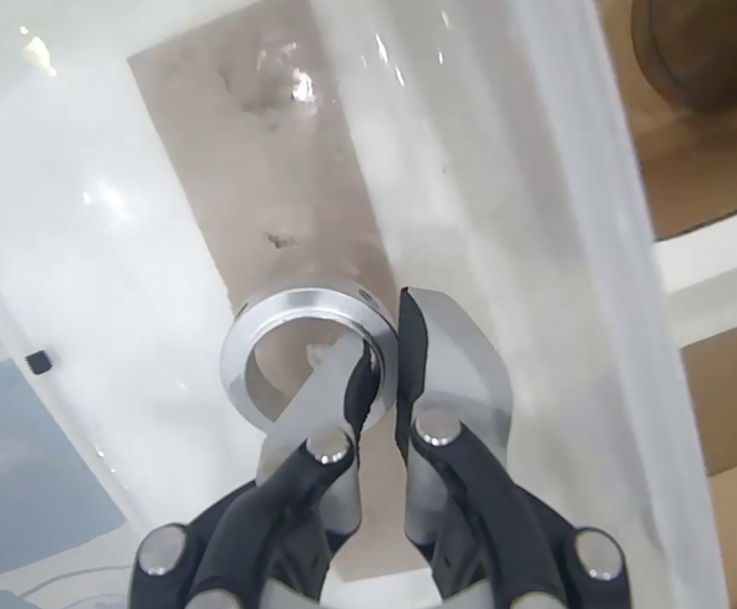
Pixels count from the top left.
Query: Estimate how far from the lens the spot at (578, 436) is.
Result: Roughly 15.4 cm from the viewpoint.
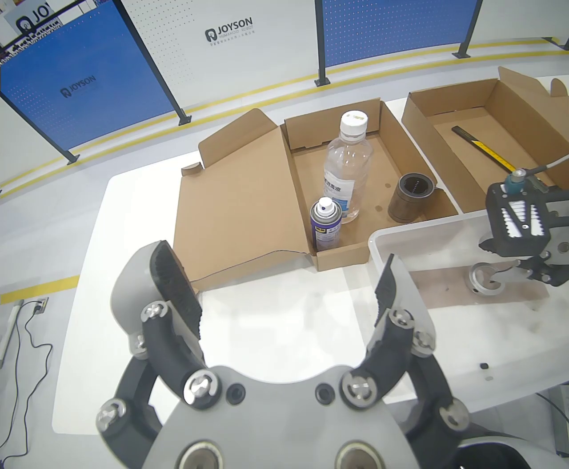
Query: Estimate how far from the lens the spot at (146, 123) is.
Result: Roughly 229.6 cm from the viewpoint.
